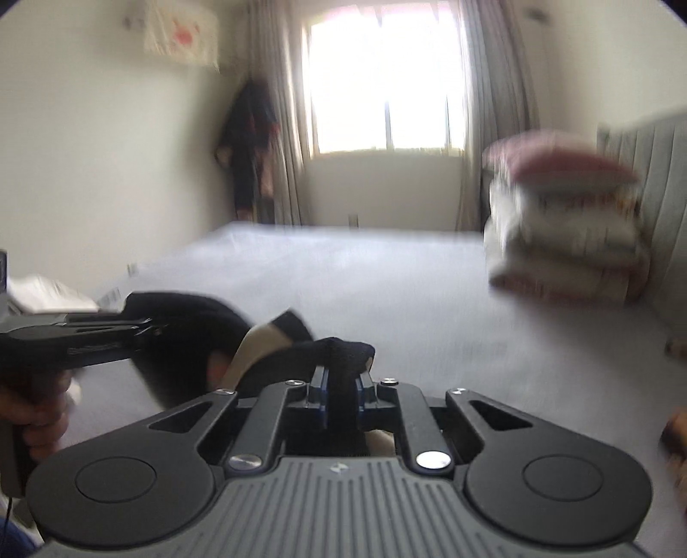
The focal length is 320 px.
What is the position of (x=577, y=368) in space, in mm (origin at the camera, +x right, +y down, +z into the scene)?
(479, 156, 500)

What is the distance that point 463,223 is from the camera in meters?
2.362

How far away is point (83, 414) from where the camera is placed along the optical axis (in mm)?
436

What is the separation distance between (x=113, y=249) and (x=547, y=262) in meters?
2.210

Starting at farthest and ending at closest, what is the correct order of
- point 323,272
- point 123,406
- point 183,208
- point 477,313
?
point 183,208 → point 323,272 → point 477,313 → point 123,406

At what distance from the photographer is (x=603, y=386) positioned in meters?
0.430

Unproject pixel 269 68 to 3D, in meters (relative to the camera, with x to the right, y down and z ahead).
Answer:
(-0.610, -1.945, 2.258)

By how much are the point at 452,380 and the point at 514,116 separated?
7.576ft

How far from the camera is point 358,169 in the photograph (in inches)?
100.72

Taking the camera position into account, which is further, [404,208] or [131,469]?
[404,208]

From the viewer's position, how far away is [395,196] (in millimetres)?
2553

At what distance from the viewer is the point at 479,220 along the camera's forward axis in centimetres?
225.5

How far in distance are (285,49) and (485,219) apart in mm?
2221

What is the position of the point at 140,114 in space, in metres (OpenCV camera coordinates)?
(-1.336, -1.184, 1.596)

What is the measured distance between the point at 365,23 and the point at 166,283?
2670 millimetres

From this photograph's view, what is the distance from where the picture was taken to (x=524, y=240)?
76.1cm

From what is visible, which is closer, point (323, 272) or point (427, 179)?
point (323, 272)

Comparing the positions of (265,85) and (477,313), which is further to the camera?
(265,85)

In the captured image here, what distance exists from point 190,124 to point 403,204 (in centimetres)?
185.9

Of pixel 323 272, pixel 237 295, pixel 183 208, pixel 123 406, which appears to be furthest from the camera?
pixel 183 208

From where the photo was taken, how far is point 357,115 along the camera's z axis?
2.483m

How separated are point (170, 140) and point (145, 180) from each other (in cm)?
37.6

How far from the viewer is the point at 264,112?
2.288m
